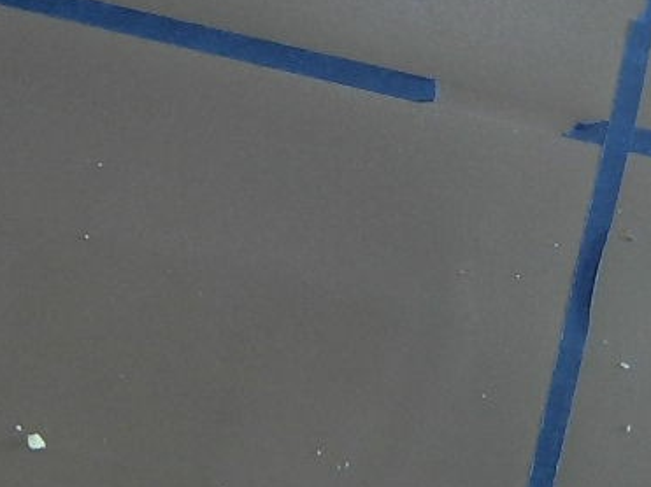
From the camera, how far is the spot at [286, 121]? ~12.1 inches
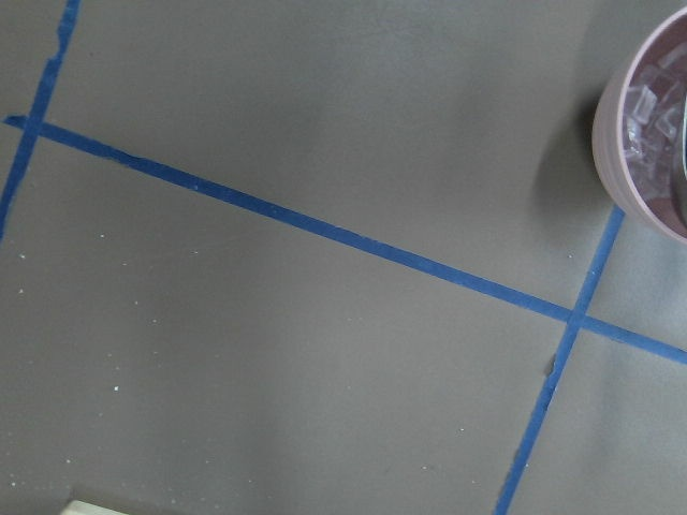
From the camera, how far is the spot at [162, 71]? ~13.0 inches
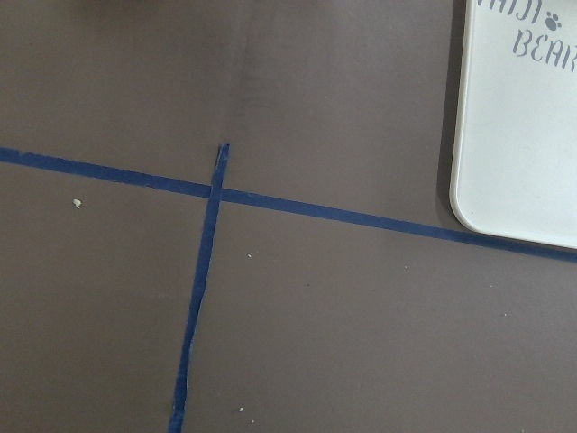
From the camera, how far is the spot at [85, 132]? ~11.7 inches
